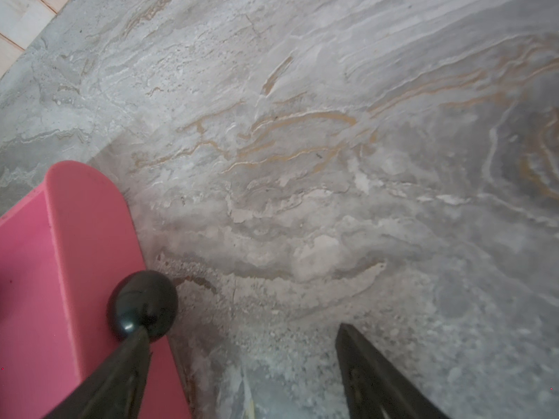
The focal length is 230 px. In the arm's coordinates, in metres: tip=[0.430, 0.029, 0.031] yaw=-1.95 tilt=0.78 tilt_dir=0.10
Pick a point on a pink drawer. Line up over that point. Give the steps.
Pink drawer: pixel (14, 291)
Going straight down, the gripper lands at: (263, 328)
Error right in the picture: about -0.192 m
Error up in the picture: about 0.006 m
Picture right, in the arm's axes = (cos(yaw), sin(yaw)) = (cos(-1.95), sin(-1.95)) = (-0.370, -0.929)
Picture up, in the arm's axes = (-sin(yaw), cos(yaw)) = (0.929, -0.370)
Move = error right * picture right + error up * picture up = -0.192 * (-0.370, -0.929) + 0.006 * (0.929, -0.370) = (0.077, 0.176) m
Target = tip + move = (0.430, 0.029) + (0.077, 0.176) = (0.507, 0.205) m
Length of the move = sqrt(0.077^2 + 0.176^2) = 0.192 m
Lined up before the move (within 0.02 m)? 0.192 >= 0.02, so no
